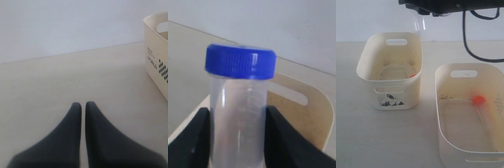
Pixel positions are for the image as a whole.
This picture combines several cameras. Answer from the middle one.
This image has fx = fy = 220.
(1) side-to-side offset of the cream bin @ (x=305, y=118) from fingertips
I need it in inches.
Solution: 4.8 inches to the right to line up with the cream bin @ (x=305, y=118).
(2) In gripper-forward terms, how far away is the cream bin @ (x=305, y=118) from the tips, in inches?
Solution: 9.0 inches forward.
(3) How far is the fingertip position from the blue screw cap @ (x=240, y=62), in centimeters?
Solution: 4.1 centimeters, roughly.
